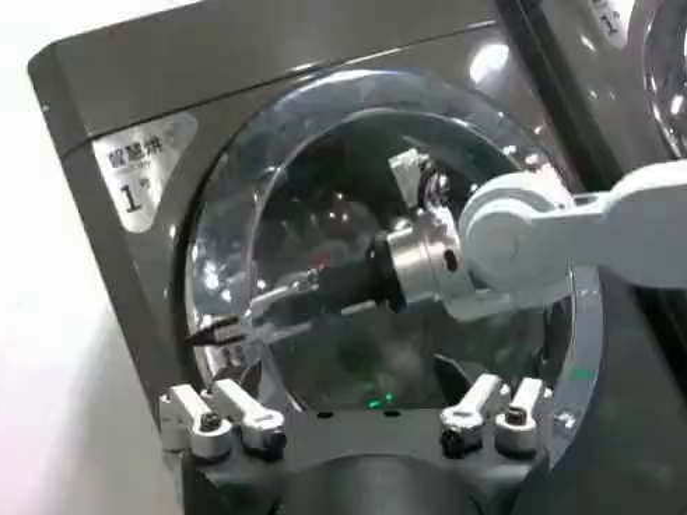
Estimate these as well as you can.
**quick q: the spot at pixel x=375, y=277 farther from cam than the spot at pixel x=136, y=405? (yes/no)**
no

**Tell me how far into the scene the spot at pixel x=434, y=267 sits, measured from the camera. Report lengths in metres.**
0.395 m

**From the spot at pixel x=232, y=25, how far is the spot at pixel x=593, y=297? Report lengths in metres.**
0.584 m

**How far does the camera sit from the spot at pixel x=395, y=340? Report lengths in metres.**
0.584 m

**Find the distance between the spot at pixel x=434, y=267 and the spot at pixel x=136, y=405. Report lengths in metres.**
1.124 m

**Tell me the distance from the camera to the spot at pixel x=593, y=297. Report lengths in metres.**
0.569 m

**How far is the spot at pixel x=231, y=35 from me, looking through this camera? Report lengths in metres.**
0.618 m

